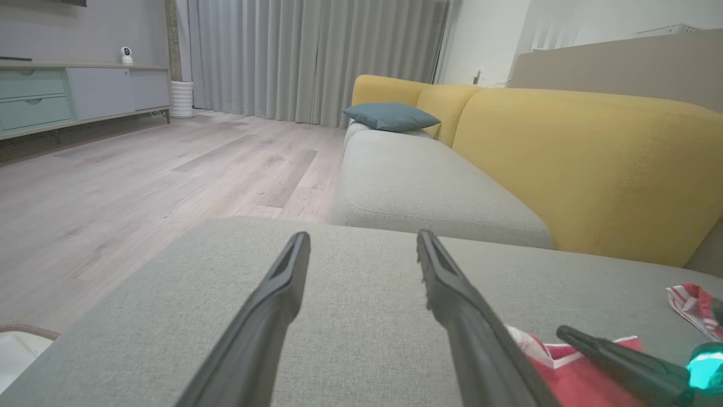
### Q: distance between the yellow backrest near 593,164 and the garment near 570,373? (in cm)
63.7

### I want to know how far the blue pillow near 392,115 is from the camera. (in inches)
66.3

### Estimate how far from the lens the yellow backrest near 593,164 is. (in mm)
645

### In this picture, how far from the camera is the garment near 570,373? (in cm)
20.9

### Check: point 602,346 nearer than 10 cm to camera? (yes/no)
no

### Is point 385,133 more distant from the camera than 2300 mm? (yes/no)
no

